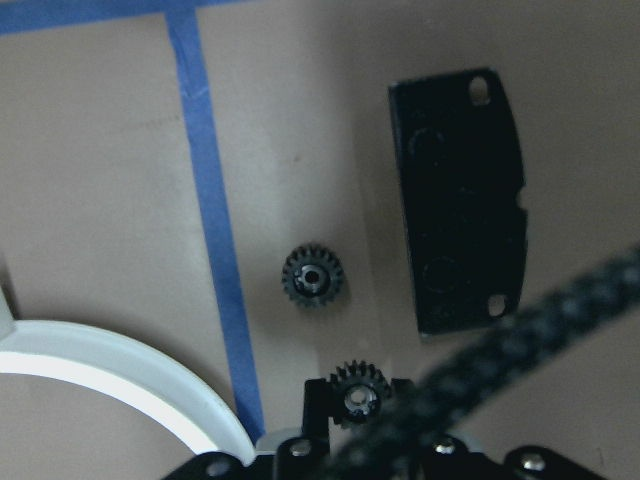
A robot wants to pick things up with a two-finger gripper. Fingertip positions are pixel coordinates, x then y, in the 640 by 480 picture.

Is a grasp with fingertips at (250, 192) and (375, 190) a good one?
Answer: No

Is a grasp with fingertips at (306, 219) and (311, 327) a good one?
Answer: Yes

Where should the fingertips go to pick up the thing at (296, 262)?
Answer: [[253, 275], [372, 275]]

